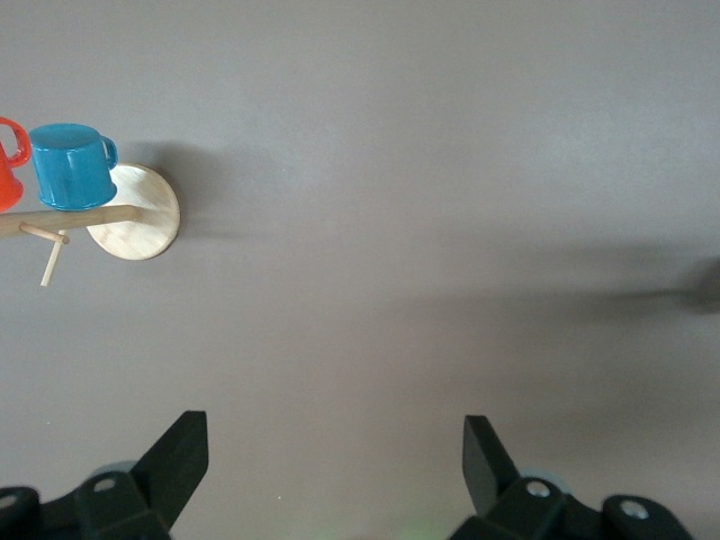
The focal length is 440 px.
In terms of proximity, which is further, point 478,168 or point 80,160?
point 478,168

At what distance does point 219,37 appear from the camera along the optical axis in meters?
0.553

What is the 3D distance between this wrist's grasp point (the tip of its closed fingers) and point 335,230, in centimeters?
45.2

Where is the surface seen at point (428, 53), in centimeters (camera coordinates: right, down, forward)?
(8.2, -28.1, 55.1)

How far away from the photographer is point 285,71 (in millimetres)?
559

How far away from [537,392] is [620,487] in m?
0.211

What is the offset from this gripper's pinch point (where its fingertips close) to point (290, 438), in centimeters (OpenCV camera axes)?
(-10.0, 18.7, 49.8)

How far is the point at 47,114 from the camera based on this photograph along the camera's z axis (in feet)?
1.892

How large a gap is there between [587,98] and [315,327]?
1.555 ft

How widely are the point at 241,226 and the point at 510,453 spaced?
0.520m

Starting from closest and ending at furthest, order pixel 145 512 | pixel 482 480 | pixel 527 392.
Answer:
pixel 145 512 < pixel 482 480 < pixel 527 392

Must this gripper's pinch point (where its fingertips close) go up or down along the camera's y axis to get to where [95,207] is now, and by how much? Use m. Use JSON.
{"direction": "up", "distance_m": 0.136}

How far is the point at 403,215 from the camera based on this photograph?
592mm

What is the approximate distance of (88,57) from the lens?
0.562 m

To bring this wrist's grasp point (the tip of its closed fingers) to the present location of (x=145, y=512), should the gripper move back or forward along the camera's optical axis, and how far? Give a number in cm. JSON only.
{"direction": "back", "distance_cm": 7.4}

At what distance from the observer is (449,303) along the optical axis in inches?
24.20

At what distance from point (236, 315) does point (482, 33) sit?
498 mm

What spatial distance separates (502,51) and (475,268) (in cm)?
28.1

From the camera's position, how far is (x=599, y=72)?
551mm

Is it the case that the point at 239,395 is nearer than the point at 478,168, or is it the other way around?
the point at 478,168

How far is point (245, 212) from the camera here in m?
0.596

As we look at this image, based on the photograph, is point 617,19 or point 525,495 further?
point 617,19

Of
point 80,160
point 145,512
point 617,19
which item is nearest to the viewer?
point 145,512

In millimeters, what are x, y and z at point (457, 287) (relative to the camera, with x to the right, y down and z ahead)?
(131, 18, 610)

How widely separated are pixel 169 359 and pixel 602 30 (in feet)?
2.410

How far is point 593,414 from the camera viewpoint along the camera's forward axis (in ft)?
2.109

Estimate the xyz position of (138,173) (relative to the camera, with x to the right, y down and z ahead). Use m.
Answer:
(-0.299, -0.134, 0.576)
